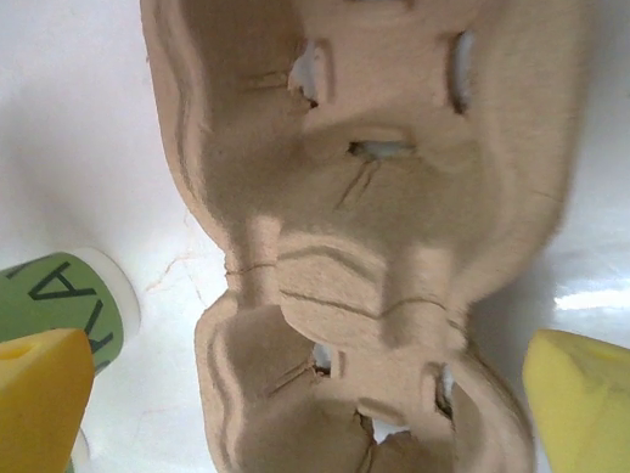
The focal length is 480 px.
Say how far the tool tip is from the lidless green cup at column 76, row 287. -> 172 millimetres
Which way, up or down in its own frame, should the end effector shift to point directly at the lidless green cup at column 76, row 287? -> down
